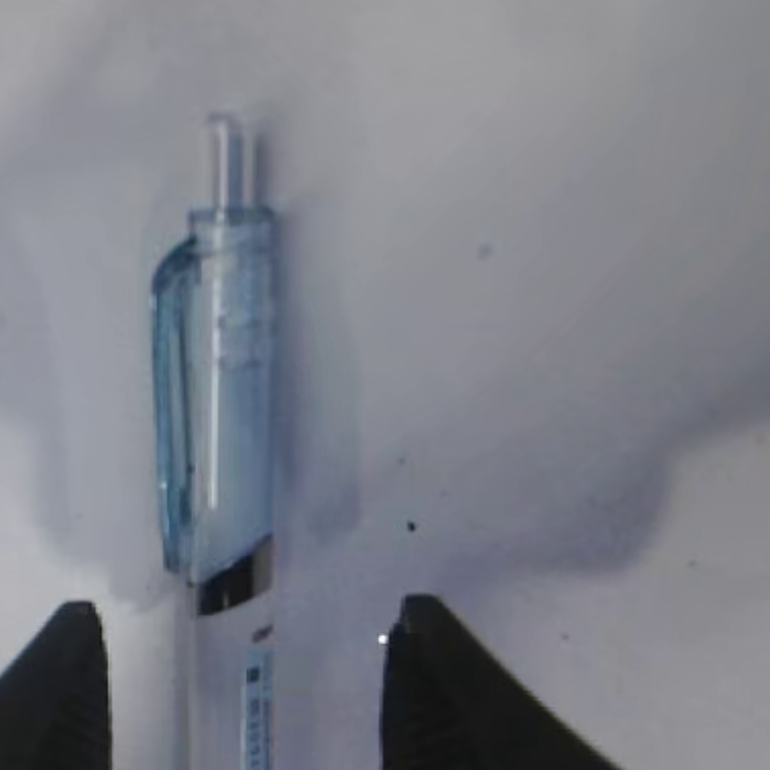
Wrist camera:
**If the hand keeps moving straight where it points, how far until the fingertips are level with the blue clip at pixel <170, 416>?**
Along where the gripper points, the separation between its tips and the blue clip at pixel <170, 416> is 1.8 cm.

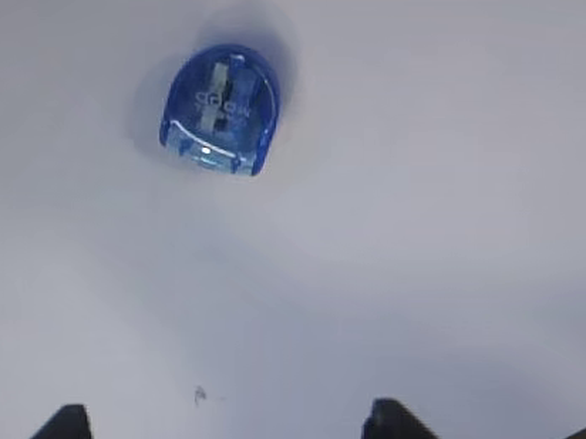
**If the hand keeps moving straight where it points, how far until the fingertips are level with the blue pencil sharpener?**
Along where the gripper points, the separation between its tips and the blue pencil sharpener is 12.4 cm.

